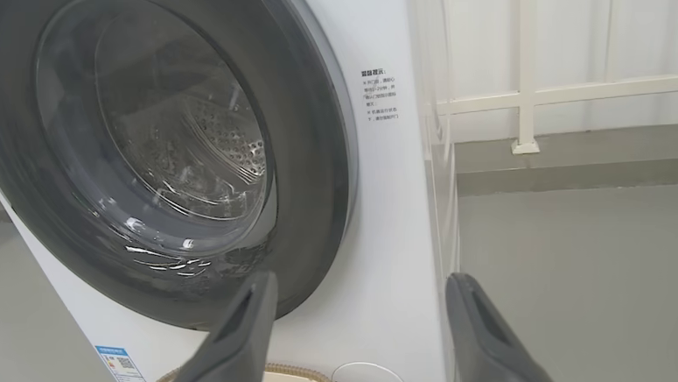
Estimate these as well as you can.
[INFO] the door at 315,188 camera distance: 419 millimeters
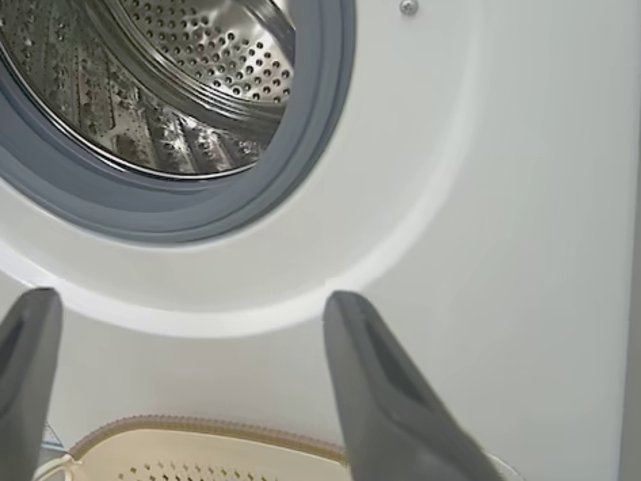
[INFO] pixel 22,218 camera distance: 531 millimeters
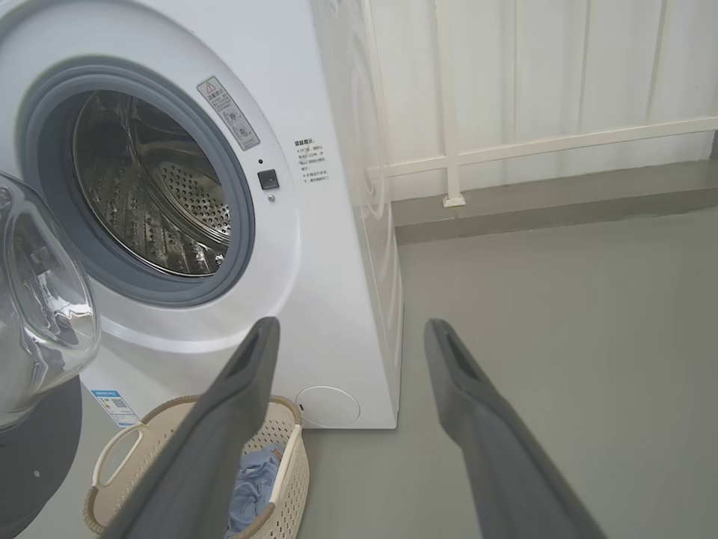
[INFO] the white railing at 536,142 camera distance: 1263 millimeters
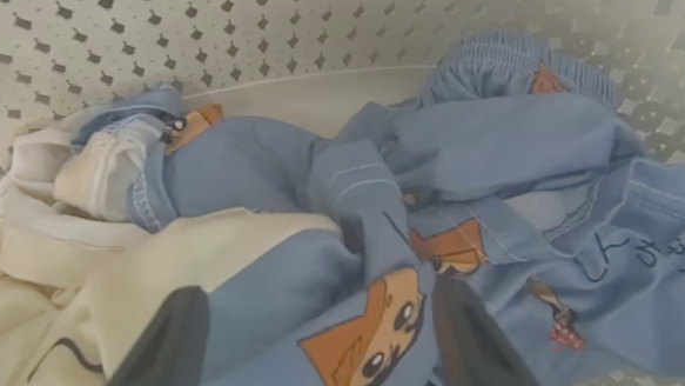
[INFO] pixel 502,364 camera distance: 77 millimeters
